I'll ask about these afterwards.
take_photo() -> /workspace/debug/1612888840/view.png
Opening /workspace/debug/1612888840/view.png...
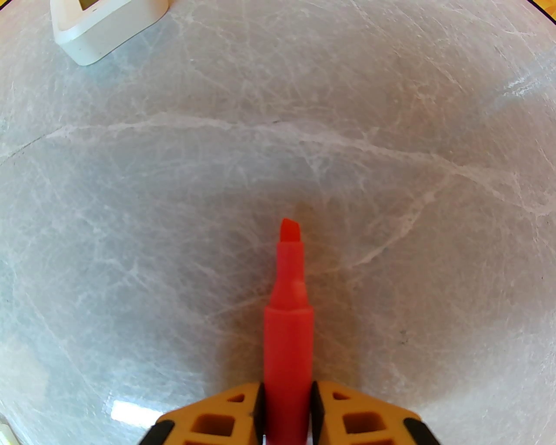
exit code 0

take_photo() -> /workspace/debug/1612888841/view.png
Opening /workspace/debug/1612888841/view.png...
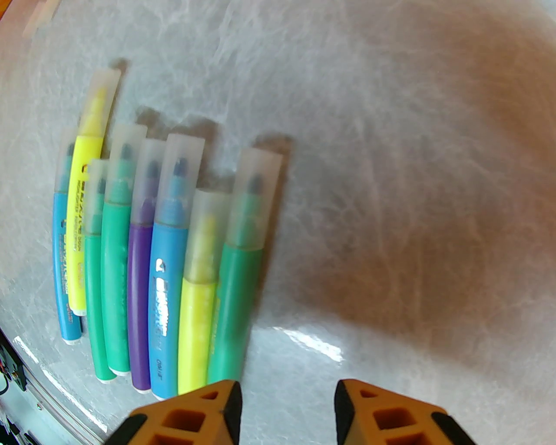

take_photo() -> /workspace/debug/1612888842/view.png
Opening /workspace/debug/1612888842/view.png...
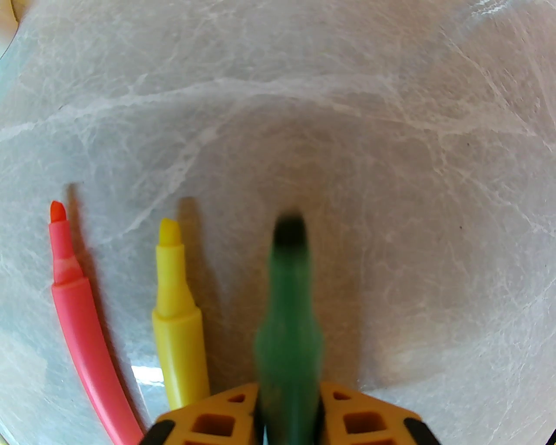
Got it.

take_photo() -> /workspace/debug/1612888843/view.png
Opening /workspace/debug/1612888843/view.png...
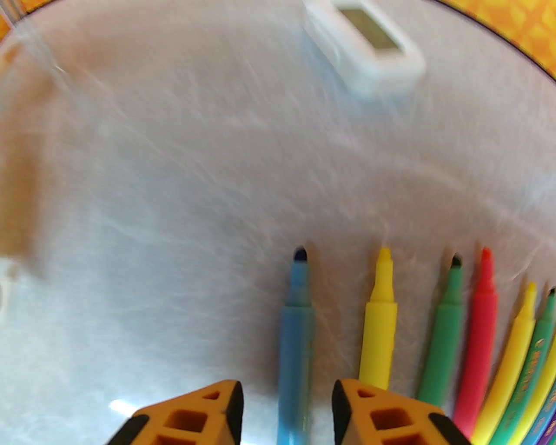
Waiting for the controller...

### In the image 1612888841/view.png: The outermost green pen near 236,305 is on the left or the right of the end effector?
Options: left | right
left

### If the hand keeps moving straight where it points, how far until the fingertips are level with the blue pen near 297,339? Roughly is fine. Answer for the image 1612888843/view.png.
1 in

